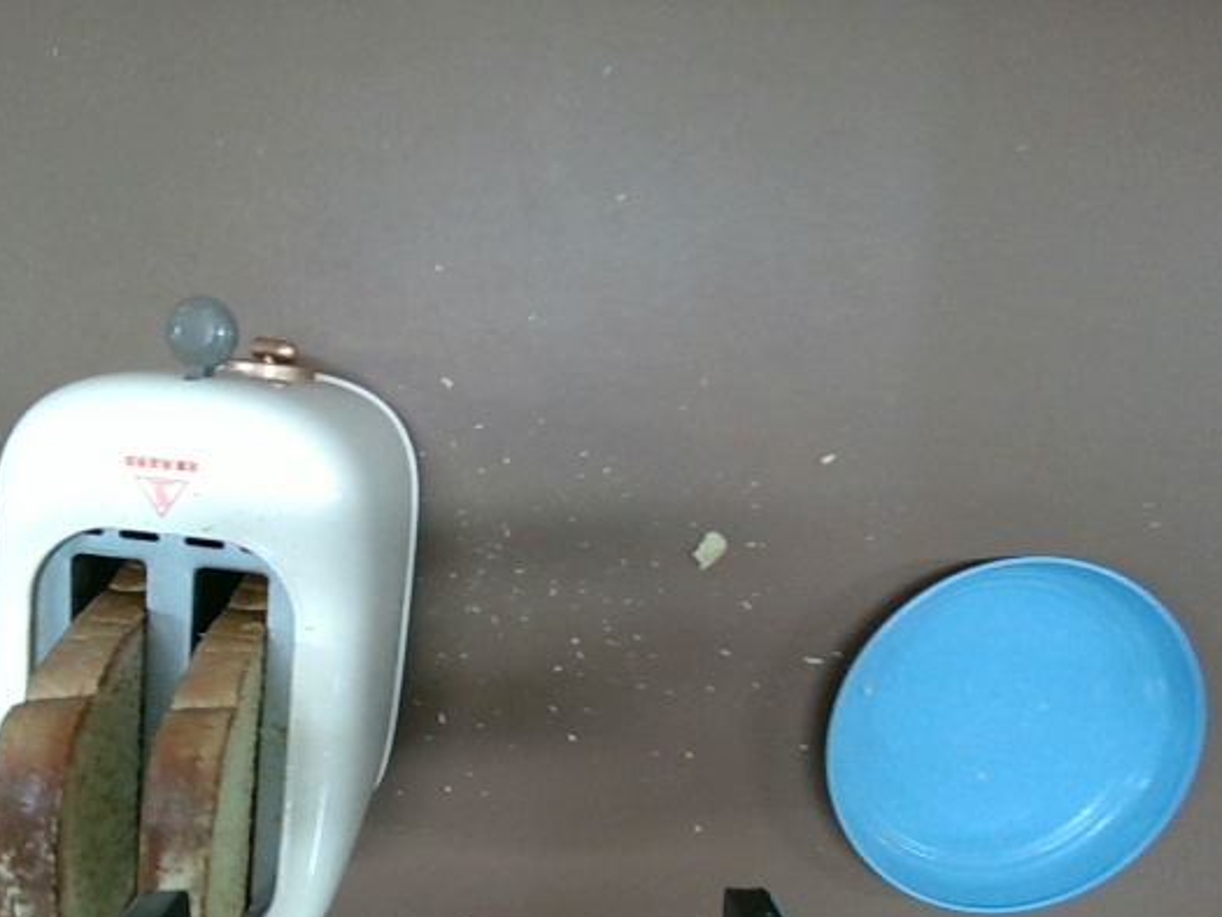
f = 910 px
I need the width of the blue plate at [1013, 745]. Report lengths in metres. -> I'd put it at 0.198 m.
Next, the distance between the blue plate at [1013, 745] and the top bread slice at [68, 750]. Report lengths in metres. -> Looks like 0.463 m.
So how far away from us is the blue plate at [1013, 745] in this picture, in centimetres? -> That's 48.7 cm.
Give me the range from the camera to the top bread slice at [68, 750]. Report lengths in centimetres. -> It's roughly 24.8 cm from the lens.
